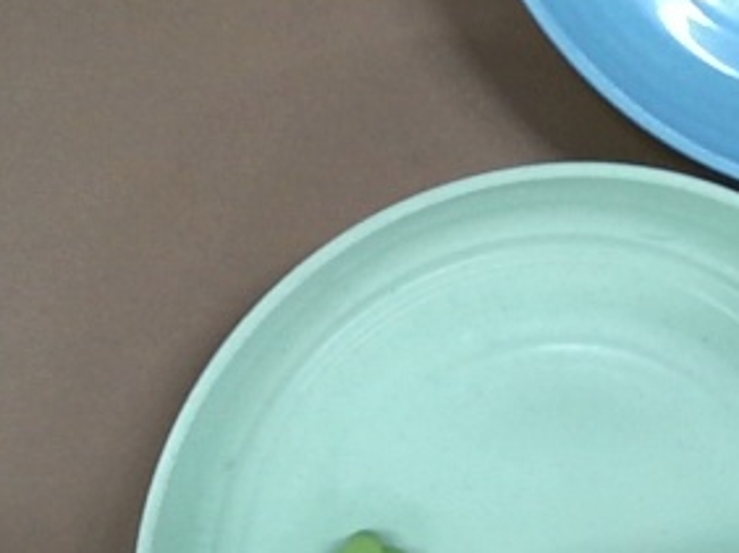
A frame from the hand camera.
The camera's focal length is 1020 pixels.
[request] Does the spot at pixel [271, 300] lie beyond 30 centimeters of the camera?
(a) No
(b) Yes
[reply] (a) No
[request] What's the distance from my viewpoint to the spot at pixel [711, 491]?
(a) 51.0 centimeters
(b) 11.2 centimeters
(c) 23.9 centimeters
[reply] (c) 23.9 centimeters
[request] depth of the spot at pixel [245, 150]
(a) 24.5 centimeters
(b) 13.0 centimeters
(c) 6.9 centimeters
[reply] (a) 24.5 centimeters
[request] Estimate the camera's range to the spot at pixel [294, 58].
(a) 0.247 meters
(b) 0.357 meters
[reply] (a) 0.247 meters
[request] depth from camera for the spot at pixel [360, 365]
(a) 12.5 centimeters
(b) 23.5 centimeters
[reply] (b) 23.5 centimeters
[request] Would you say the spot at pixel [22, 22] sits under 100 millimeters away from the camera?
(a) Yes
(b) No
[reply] (b) No
